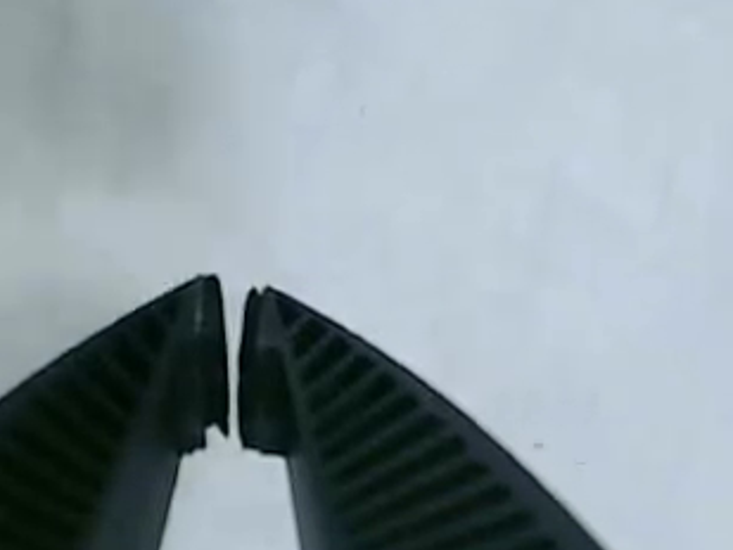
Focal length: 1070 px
depth offset the point at (674, 342) relative to the point at (335, 513) (inches): 3
measured depth of the point at (411, 79) (inches): 6
estimated depth of the point at (532, 536) (inches): 4
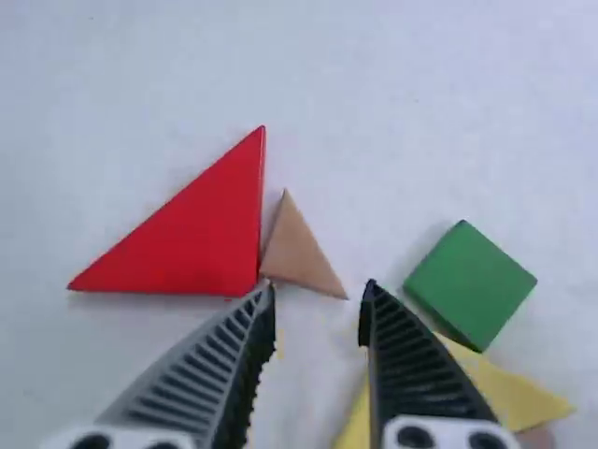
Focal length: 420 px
measured depth of the point at (21, 312) (inches): 6
estimated depth of the point at (398, 218) (inches): 7
